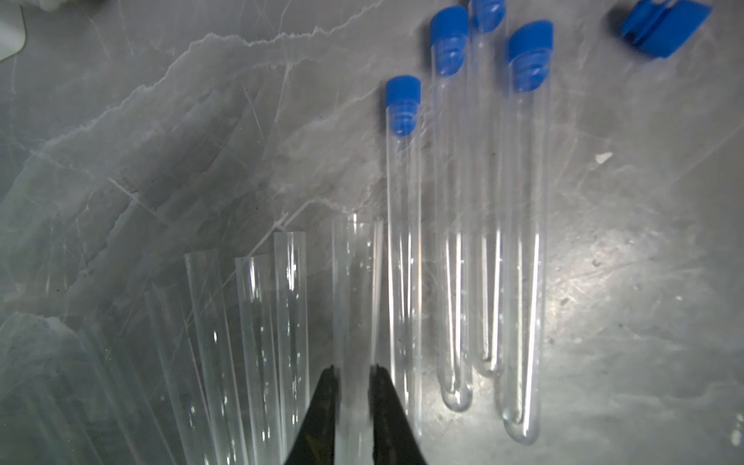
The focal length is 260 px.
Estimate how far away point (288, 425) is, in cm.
14.0
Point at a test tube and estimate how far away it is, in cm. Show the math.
Location: (404, 86)
Opposite edges: (388, 256), (421, 255)
Size in the image = √((421 - 388)² + (256 - 255)²) = 33 px
Actual size ≈ 1.6 cm
Distance = focal length · actual size / size in the image = 260 · 1.6 / 33 = 12.6 cm
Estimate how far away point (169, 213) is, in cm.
15.0
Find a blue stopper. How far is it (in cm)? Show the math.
Location: (448, 28)
Opposite edges: (430, 41), (467, 41)
Size in the image = 467 - 430 = 37 px
Actual size ≈ 1.5 cm
Distance = focal length · actual size / size in the image = 260 · 1.5 / 37 = 10.5 cm
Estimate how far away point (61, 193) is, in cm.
16.5
